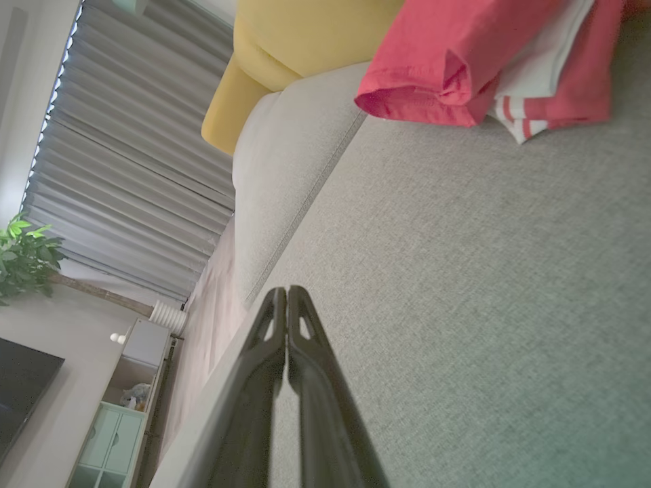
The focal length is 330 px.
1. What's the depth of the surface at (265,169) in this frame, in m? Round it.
0.9
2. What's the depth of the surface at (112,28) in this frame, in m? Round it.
2.9
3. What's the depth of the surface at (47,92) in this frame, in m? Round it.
2.9
